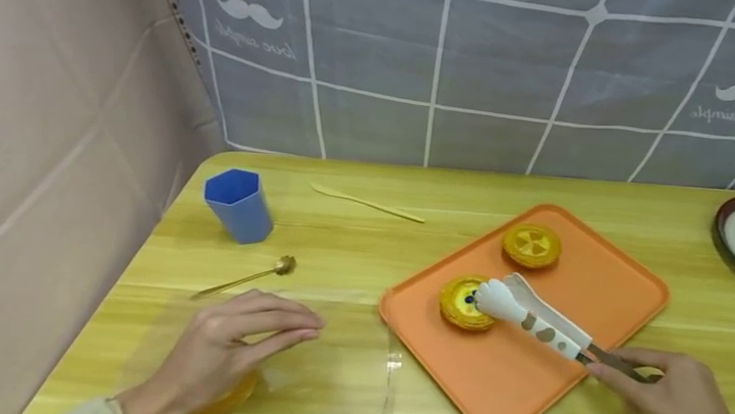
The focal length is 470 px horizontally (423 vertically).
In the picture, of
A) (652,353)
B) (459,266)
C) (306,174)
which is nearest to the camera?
(652,353)

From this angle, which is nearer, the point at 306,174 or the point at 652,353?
the point at 652,353

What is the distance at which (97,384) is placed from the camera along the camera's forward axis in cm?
52.6

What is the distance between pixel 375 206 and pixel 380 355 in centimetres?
23.7

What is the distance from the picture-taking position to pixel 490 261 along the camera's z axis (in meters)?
0.574

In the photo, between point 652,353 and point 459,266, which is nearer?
point 652,353

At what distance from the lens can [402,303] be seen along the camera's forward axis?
554 mm

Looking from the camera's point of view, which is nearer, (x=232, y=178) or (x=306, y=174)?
(x=232, y=178)

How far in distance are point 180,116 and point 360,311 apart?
1.663 ft

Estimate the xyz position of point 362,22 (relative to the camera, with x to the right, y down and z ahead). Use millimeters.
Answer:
(-5, -230, 540)

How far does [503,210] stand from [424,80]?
0.733 feet

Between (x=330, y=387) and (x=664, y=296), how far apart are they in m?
0.395

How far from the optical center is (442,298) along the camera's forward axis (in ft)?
1.722

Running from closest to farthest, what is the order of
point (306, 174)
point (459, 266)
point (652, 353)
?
point (652, 353) → point (459, 266) → point (306, 174)

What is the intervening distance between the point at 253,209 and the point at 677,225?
55.9cm

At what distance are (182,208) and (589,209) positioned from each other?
557 millimetres

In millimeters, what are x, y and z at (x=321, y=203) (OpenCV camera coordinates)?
(-61, -6, 690)

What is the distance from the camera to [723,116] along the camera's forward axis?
0.539 meters

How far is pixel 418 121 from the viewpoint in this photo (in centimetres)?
63.8

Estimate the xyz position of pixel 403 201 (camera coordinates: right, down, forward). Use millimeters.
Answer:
(52, -8, 677)

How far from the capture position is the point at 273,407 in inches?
19.54

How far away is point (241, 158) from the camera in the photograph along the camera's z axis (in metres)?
0.758

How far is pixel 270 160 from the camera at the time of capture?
0.763 metres
